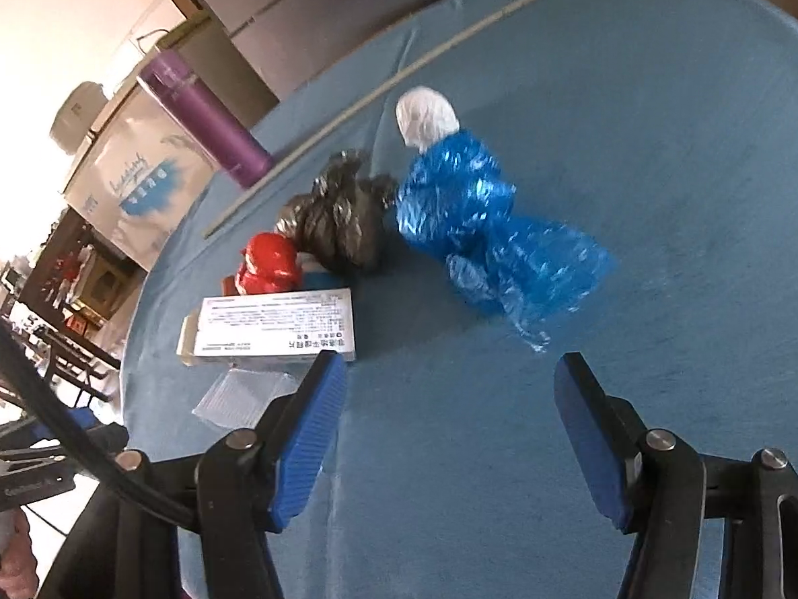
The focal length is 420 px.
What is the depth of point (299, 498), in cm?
7.2
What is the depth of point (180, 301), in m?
0.423
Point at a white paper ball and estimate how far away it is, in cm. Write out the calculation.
Location: (426, 117)
Endpoints: (399, 131), (448, 101)
Size in the image = sqrt((448 - 399)^2 + (131 - 101)^2) = 57 px
Real size ≈ 4.5 cm
Distance = focal length * real size / size in the image = 420 * 4.5 / 57 = 33.2 cm
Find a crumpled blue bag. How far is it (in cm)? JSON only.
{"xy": [487, 231], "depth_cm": 21.0}
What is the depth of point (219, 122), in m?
0.451
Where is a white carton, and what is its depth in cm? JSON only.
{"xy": [272, 332], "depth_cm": 22.6}
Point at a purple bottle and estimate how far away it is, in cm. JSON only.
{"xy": [204, 117], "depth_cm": 43.7}
